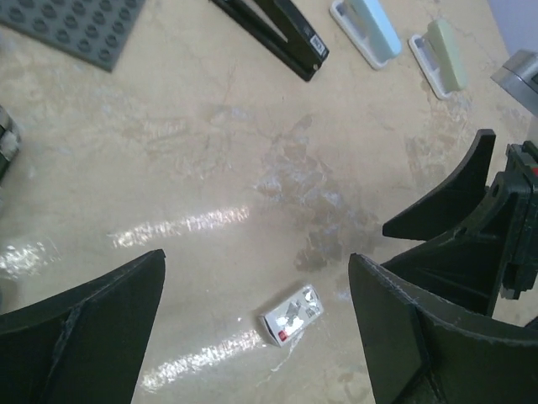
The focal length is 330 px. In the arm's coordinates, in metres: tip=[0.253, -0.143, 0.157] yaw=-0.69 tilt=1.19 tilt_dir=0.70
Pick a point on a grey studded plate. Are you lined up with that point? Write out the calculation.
Grey studded plate: at (90, 29)
Where the gripper would land if lowered straight down: (192, 282)
Error right in the image ~ -0.106 m
Error up in the image ~ 0.202 m
Image right, in the arm's axes = (cos(yaw), sin(yaw)) = (cos(-0.69), sin(-0.69)) = (0.771, -0.637)
Image up, in the arm's axes = (-sin(yaw), cos(yaw)) = (0.637, 0.771)
Move = error right * image right + error up * image up = -0.106 * (0.771, -0.637) + 0.202 * (0.637, 0.771) = (0.047, 0.223) m
Goal = tip + move = (0.253, -0.143) + (0.047, 0.223) = (0.300, 0.080) m
Distance to move = sqrt(0.047**2 + 0.223**2) = 0.228 m
Lined up (within 0.02 m)? 0.228 >= 0.02, so no
